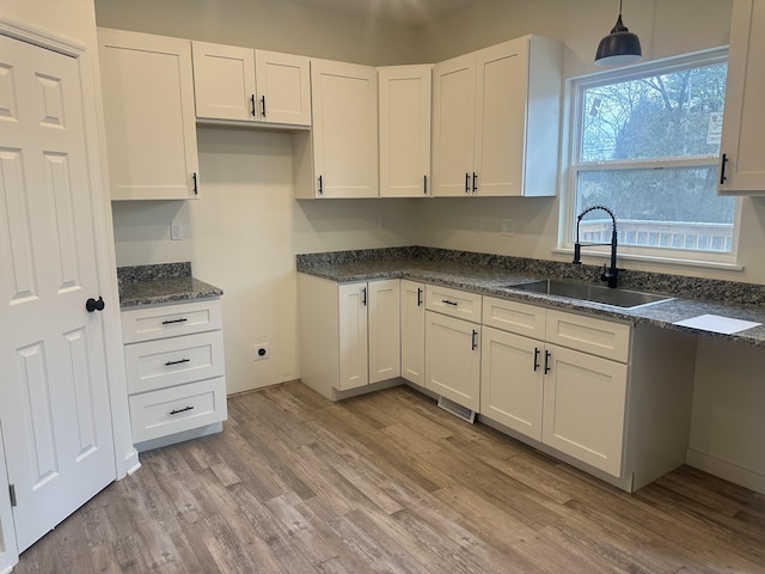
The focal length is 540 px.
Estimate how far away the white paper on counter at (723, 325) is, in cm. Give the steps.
Opposite edges: (674, 323), (761, 324)
Actual span ~ 34.7 cm
Span in pixels = sqrt((761 - 674)**2 + (324 - 323)**2) = 87 px
Depth = focal length * actual span / span in pixels = 540 * 34.7 / 87 = 215.4 cm
